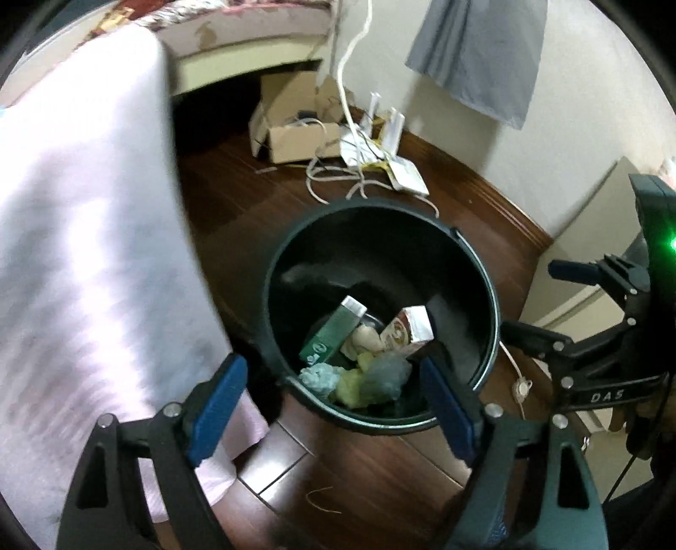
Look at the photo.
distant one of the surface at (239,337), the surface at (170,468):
the surface at (239,337)
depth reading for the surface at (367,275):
382 mm
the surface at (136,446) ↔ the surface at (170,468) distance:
24 mm
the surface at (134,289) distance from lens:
65 mm
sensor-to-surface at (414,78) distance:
559 mm
